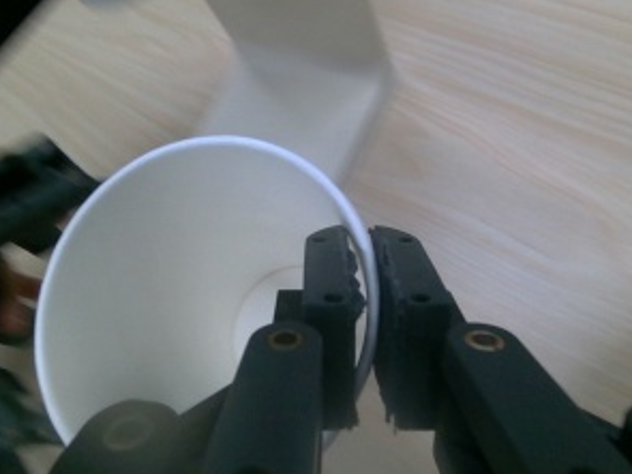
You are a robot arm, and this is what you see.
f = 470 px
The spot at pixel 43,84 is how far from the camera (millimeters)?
Estimated at 370 millimeters.
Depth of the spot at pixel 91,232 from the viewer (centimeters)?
That's 13 centimeters.
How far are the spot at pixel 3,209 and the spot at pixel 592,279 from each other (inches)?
Straight line: 9 inches.
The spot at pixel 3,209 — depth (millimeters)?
183 millimeters.
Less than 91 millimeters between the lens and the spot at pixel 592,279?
No
